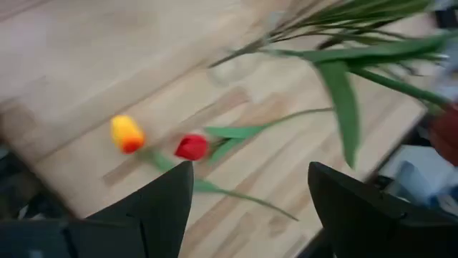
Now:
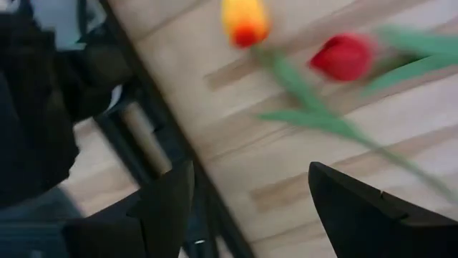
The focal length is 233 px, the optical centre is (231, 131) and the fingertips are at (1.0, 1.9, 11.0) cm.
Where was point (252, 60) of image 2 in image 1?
[137, 159]
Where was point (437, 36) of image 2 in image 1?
[233, 127]
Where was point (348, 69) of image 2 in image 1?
[197, 152]
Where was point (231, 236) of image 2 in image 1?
out of view
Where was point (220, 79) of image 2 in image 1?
[116, 176]
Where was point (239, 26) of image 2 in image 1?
[126, 139]
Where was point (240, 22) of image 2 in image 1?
[127, 137]
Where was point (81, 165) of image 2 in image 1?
out of view
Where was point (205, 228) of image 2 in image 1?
out of view
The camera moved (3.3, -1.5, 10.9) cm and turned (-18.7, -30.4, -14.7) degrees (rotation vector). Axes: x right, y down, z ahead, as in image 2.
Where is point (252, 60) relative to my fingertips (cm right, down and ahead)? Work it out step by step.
In image 1: (137, 159)
Lens distortion: small, but the shift is too small to rely on once the turn is undone
Depth ≈ 20.3 cm
Right of the camera = (x − centre x) × depth ÷ focal length = (252 − 231) × 20.3 ÷ 233 = 1.8 cm
Down from the camera = (y − centre y) × depth ÷ focal length = (60 − 131) × 20.3 ÷ 233 = -6.2 cm
From the fingertips = (right, down, depth) − fingertips = (1.8, -6.2, 20.3) − (1.0, 1.9, 11.0) = (0.8, -8.1, 9.3) cm
Between the fingers? no
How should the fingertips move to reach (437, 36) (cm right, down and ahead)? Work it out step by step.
In image 1: (233, 127)
Lens distortion: too large to triangulate
Depth ≈ 17.8 cm
Right of the camera ≈ 16.0 cm
Down from the camera ≈ -7.3 cm
From the fingertips = (right, down, depth) − fingertips = (16.0, -7.3, 17.8) − (1.0, 1.9, 11.0) = (15.0, -9.2, 6.8) cm
Between the fingers? no
